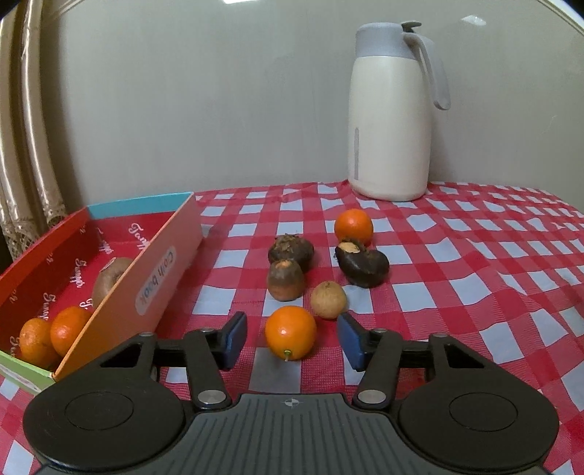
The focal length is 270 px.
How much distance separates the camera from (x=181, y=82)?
1.330 ft

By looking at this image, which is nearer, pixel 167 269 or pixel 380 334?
pixel 380 334

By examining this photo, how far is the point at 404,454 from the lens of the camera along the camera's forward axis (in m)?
0.040

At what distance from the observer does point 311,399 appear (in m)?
0.061

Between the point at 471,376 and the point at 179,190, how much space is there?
55.8 cm

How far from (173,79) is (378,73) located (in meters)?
0.364

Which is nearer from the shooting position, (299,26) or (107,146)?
(299,26)

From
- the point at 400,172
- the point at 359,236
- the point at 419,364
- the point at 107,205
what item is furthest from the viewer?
the point at 400,172

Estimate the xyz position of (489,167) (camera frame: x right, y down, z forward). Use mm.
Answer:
(428, -182, 457)

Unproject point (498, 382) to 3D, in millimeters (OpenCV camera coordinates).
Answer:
(59, 37, 55)

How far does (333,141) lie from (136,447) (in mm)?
499

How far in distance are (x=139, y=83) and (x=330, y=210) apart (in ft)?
1.463

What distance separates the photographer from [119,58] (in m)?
0.364

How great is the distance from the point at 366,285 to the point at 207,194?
0.335 meters

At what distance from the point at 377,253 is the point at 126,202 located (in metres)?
0.286

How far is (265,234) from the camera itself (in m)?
0.310

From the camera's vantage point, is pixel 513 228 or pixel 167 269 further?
pixel 513 228

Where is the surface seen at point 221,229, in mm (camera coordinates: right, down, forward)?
(-86, -28, 329)

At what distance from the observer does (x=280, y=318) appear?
15.8 centimetres

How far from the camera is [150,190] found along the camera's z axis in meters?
0.515

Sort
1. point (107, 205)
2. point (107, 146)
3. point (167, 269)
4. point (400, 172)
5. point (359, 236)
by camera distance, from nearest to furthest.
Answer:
point (167, 269)
point (359, 236)
point (107, 205)
point (400, 172)
point (107, 146)

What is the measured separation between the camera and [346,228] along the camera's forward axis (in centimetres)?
25.8

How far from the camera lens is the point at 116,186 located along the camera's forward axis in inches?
20.03
